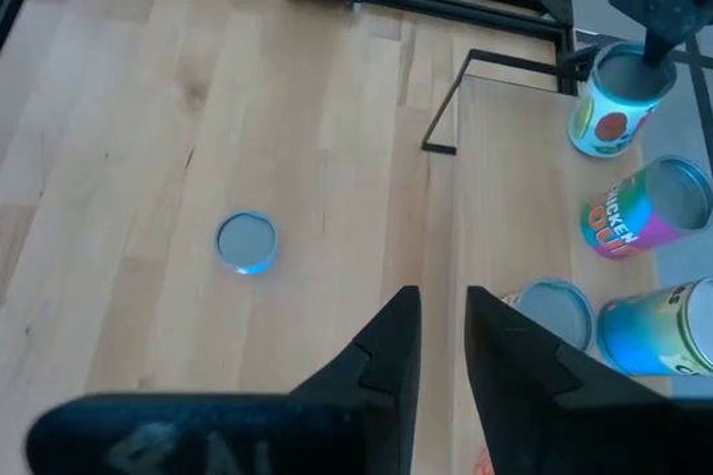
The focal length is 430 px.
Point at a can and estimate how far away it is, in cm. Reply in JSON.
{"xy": [692, 329], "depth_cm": 27.8}
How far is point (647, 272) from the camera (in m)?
0.397
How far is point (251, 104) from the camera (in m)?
0.538
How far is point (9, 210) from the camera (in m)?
0.448
